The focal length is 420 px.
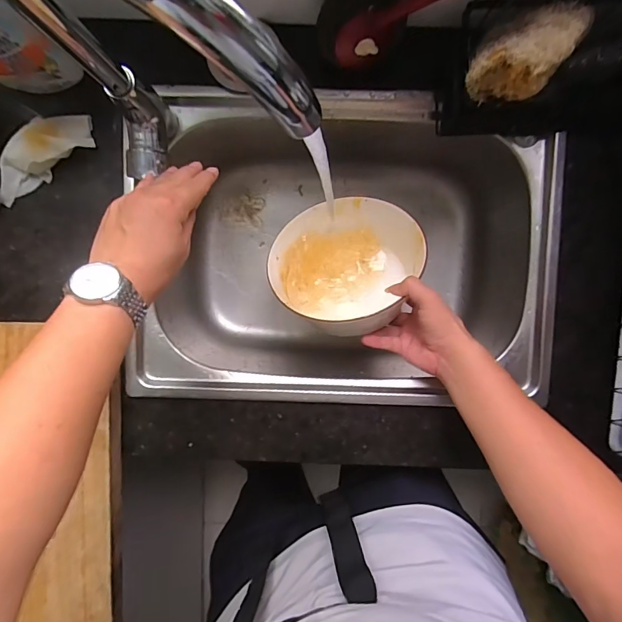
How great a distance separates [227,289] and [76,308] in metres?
0.381

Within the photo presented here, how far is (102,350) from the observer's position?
30.7 centimetres

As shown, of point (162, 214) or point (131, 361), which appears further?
point (131, 361)

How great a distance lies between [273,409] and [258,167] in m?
0.381

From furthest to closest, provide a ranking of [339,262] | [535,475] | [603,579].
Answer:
[339,262] > [535,475] > [603,579]

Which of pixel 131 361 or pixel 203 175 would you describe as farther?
pixel 131 361

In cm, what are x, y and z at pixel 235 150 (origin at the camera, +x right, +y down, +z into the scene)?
(-11.7, -24.8, 64.6)

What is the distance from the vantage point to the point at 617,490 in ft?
1.163

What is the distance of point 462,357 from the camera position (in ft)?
1.456

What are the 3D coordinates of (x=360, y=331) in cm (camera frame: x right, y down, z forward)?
(6.4, 2.7, 53.7)

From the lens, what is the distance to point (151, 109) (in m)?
0.433

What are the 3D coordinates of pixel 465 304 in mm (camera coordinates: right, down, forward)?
(250, -10, 678)

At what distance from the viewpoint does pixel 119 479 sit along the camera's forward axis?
534mm

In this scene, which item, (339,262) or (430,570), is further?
(339,262)

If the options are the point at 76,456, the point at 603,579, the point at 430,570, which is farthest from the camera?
the point at 430,570

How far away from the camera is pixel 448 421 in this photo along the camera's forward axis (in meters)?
0.523

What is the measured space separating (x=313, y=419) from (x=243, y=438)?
0.092 meters

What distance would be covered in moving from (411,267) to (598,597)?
0.389 metres

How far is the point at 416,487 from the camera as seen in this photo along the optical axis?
1.840 ft

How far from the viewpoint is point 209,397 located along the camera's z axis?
0.527 meters

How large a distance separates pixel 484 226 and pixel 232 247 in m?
0.398

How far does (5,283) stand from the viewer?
0.524 m

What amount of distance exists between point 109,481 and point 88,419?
0.275 metres
